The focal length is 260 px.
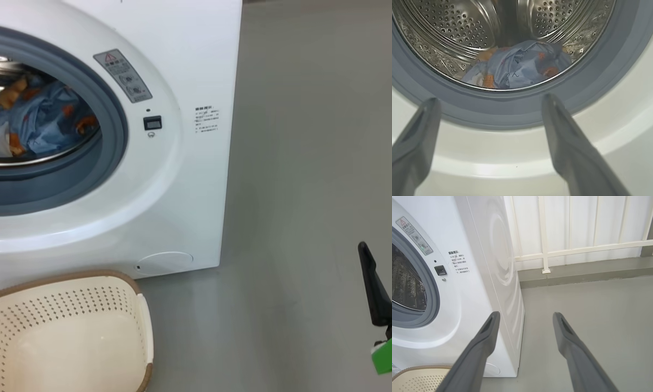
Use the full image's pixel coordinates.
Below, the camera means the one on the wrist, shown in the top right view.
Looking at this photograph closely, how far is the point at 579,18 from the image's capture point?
0.62m

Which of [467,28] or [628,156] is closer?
[628,156]

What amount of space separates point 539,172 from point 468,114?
0.14 m

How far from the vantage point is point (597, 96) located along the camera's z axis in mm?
345

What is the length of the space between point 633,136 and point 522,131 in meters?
0.15

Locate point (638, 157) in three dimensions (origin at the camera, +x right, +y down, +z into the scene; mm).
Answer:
(164, 84, 403)

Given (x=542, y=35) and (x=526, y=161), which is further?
(x=542, y=35)

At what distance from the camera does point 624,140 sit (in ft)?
1.24

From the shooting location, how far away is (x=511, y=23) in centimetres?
61.0

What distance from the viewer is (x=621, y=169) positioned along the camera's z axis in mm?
417

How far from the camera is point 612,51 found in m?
0.32

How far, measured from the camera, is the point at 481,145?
37.8 centimetres

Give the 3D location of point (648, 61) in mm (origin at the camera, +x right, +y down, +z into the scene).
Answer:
(151, -45, 322)

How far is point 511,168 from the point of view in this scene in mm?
398

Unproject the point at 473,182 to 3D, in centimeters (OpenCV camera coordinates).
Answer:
(-7.5, 12.4, 39.9)

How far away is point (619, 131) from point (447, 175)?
9.72 inches

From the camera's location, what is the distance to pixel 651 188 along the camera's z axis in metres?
0.46

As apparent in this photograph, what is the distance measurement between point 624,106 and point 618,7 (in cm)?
13.1

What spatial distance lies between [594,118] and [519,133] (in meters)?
0.10

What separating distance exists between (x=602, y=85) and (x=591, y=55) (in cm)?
4.5

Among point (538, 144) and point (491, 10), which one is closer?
point (538, 144)
